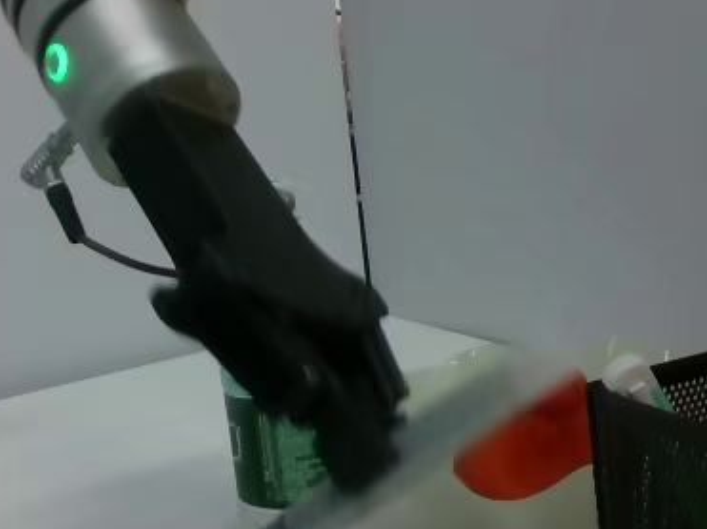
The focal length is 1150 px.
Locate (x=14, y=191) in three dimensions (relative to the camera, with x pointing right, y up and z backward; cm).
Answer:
(-26.8, 5.8, -90.2)

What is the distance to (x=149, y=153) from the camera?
0.401 m

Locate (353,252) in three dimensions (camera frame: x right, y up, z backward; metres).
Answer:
(0.000, 0.011, -1.042)

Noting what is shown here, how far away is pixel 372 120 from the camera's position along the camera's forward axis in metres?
0.997

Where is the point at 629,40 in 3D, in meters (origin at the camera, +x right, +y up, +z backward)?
(0.171, 0.139, -0.729)

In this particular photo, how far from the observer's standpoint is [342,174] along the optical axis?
102.9 cm

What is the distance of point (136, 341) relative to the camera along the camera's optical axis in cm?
96.2

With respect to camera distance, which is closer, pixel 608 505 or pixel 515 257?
pixel 608 505

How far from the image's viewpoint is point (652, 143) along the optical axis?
2.392 feet

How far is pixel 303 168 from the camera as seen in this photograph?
1.012 metres

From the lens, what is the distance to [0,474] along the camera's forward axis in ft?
2.351

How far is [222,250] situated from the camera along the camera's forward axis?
14.68 inches

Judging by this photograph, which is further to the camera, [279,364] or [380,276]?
[380,276]

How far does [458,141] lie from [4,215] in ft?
1.185

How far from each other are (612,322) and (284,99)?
0.359 m

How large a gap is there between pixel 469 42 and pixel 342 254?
25.2 centimetres

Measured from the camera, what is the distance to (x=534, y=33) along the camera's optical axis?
803mm

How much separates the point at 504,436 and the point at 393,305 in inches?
19.06

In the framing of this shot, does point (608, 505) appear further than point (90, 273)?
No

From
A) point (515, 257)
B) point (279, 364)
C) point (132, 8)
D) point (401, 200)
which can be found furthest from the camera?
point (401, 200)

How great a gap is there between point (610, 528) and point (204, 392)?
48.8cm

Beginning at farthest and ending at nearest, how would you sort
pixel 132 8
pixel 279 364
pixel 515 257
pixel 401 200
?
pixel 401 200, pixel 515 257, pixel 132 8, pixel 279 364
